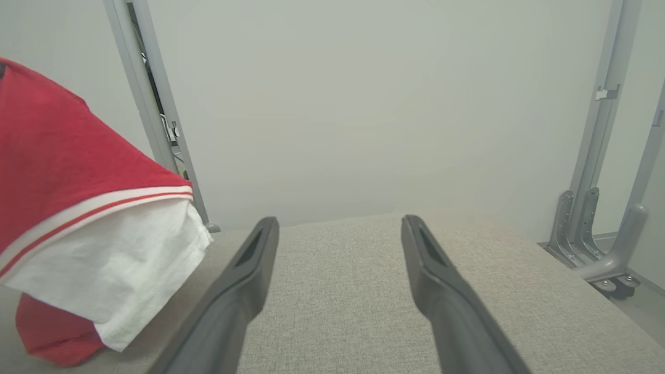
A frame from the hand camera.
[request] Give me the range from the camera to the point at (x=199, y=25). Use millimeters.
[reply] 610 millimeters.
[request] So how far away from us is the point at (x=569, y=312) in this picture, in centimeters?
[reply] 26.3 centimeters.
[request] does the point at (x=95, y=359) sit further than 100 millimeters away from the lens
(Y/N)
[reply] Y.
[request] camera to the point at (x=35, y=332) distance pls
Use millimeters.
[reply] 230 millimeters.
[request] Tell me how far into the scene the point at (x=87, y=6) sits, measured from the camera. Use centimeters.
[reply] 57.5 centimeters.
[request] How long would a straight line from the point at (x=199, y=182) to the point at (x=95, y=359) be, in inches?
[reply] 20.2 inches.
